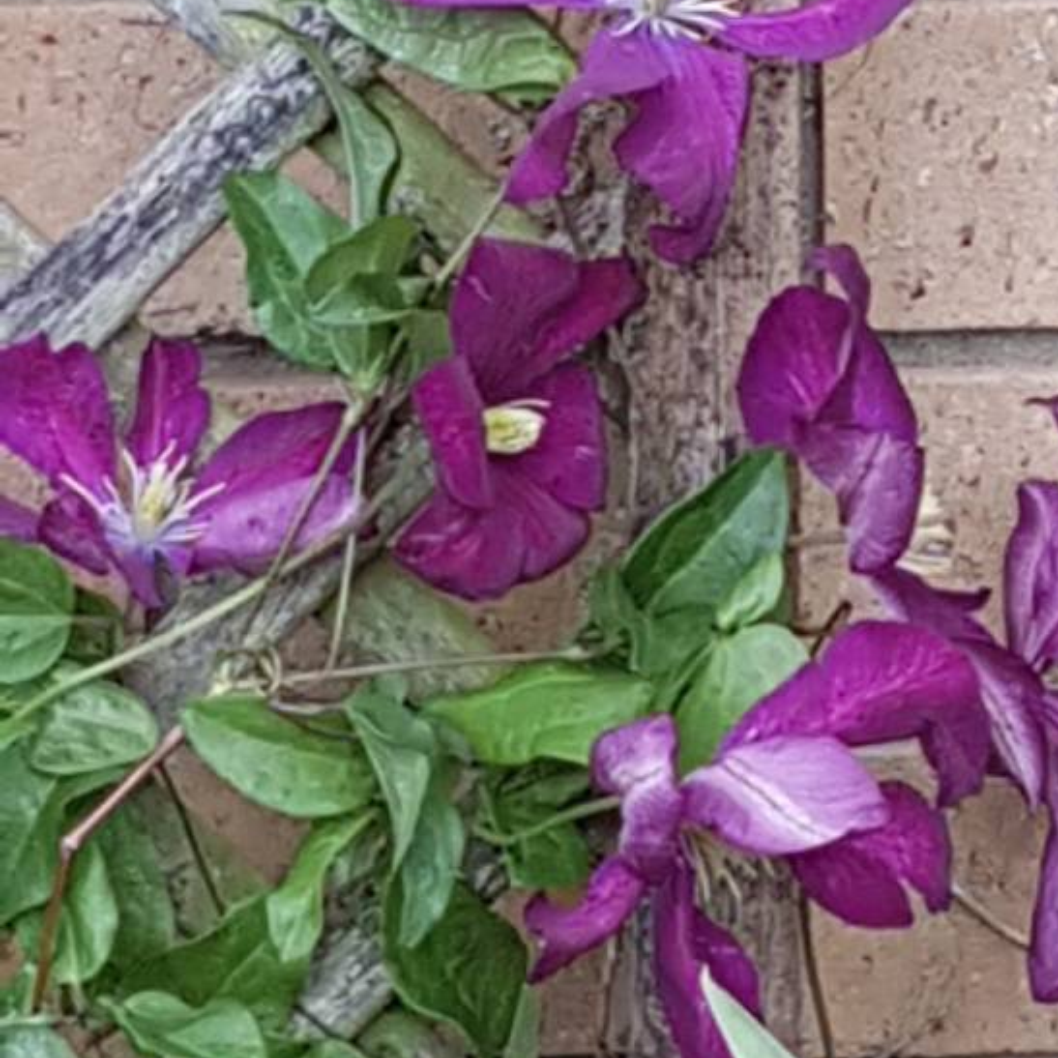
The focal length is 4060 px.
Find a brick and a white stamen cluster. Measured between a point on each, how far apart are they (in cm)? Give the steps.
Brick: pixel (1029, 445), depth: about 84.8 cm
White stamen cluster: pixel (147, 503), depth: about 77.1 cm
Difference across the image: about 17.4 cm
Depth difference = 84.8 - 77.1 = 7.7 cm
Total distance = sqrt(difference across the image^2 + depth difference^2) = sqrt(17.4^2 + 7.7^2) = 19.0 cm
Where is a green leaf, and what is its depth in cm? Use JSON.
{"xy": [447, 41], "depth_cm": 76.0}
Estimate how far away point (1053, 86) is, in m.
0.839
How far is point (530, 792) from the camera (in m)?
0.777
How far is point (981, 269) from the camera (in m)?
0.844
